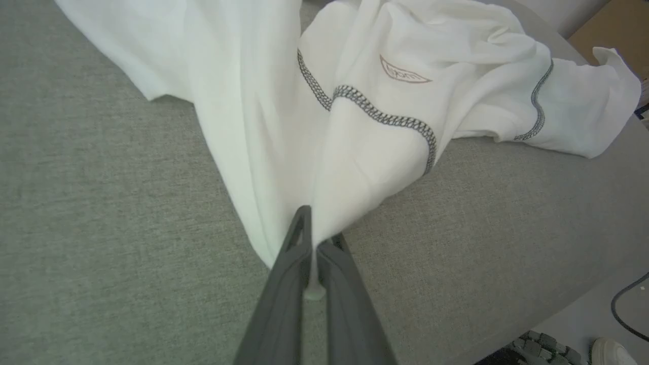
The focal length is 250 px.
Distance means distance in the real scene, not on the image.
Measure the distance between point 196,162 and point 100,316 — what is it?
0.08 meters

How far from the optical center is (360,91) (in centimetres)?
13.8

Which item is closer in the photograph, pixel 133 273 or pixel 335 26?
pixel 133 273

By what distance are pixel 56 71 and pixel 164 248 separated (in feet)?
0.41

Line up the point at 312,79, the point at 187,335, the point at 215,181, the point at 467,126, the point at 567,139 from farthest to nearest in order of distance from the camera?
the point at 567,139, the point at 467,126, the point at 312,79, the point at 215,181, the point at 187,335

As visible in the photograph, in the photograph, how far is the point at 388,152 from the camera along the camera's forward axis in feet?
0.42

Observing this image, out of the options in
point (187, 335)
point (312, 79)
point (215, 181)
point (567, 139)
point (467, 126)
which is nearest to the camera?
point (187, 335)

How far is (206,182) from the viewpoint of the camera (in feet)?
0.44

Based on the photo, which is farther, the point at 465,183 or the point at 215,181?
the point at 465,183

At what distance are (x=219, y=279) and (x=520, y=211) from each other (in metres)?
0.22

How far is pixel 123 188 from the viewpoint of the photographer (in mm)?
121

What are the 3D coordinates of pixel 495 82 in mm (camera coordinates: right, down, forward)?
(138, -89, 195)

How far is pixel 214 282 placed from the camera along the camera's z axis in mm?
120

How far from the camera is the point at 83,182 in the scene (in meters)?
0.12

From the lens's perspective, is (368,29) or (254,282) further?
(368,29)

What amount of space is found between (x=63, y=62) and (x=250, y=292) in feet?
0.57

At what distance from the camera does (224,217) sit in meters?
0.13

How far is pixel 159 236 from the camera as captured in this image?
11.9 cm

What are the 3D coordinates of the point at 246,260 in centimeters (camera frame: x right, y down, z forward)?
(-4.0, 3.4, 12.7)

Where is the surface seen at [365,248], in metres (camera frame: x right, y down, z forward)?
(0.024, 0.032, 0.145)

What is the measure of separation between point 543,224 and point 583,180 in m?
0.10

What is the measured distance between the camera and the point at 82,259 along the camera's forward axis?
0.11m

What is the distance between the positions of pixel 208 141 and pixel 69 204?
70 mm
